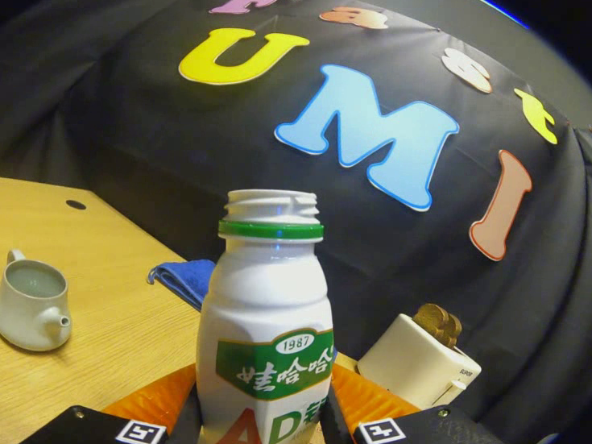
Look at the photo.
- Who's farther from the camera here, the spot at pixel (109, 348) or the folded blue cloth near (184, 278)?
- Looks like the folded blue cloth near (184, 278).
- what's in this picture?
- a gripper is at a white bottle with a green label, with a small spouted pot, a blue cloth and a toaster on a wooden table and colourful letters on a black curtain behind.
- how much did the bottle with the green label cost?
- i can't tell what the bottle cost from a photo.
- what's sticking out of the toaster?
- brown slices of toast
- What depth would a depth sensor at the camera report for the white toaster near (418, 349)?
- Approximately 30.6 cm.
